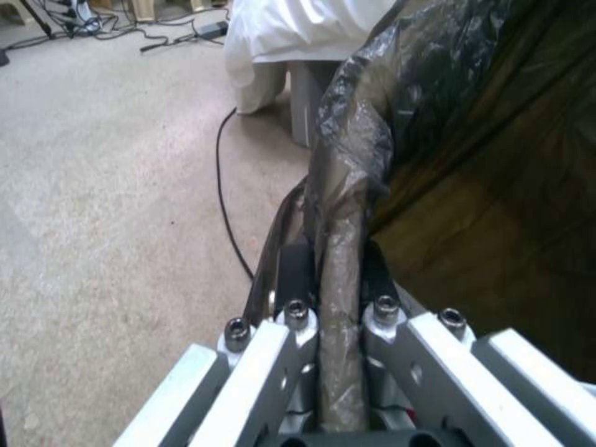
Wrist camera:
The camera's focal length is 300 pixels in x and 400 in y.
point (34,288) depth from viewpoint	504 millimeters
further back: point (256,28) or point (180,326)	point (256,28)
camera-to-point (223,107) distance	916 millimeters
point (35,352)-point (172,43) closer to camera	point (35,352)
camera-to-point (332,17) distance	535 millimeters
